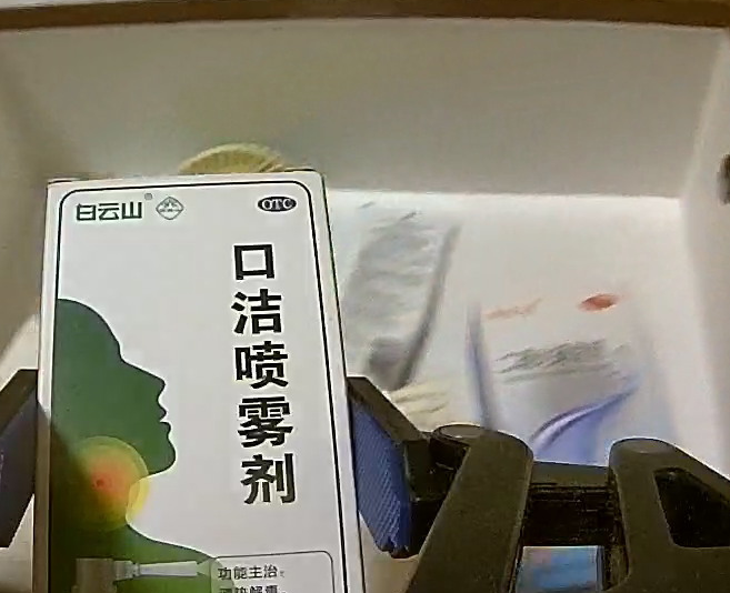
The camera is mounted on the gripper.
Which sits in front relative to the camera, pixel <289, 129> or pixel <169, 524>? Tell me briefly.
That would be pixel <169, 524>.

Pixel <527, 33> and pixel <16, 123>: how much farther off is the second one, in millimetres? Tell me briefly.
Pixel <16, 123> is 57 millimeters farther back.

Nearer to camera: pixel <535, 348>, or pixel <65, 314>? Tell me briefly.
Pixel <65, 314> is nearer.

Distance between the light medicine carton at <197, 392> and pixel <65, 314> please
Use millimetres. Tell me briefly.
My estimate is 25 millimeters.

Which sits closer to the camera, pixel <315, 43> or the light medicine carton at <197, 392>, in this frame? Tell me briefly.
The light medicine carton at <197, 392> is in front.

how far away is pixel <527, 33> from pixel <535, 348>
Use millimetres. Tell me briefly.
About 124 millimeters, straight-line.

